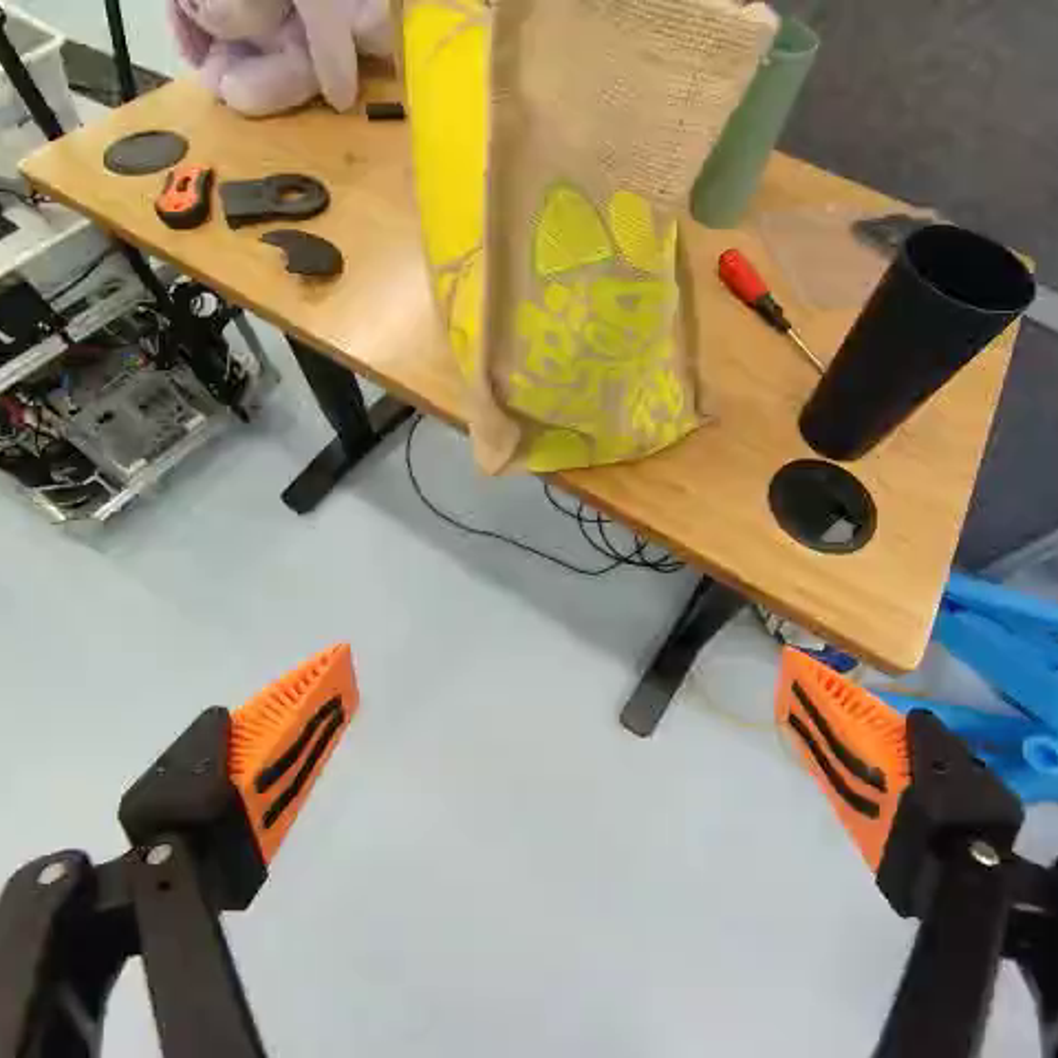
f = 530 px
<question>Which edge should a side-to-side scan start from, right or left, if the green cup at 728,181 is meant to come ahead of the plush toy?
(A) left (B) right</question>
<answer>(B)</answer>
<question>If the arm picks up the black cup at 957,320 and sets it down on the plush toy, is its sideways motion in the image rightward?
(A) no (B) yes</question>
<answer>(A)</answer>
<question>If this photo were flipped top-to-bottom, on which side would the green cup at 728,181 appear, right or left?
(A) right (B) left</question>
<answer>(A)</answer>
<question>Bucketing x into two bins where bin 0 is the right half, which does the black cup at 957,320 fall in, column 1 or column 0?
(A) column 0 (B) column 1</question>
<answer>(A)</answer>
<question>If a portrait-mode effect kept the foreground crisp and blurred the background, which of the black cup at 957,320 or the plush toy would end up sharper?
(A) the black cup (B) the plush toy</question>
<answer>(A)</answer>
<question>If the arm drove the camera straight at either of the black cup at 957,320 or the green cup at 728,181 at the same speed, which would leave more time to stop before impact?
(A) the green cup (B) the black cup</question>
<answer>(A)</answer>
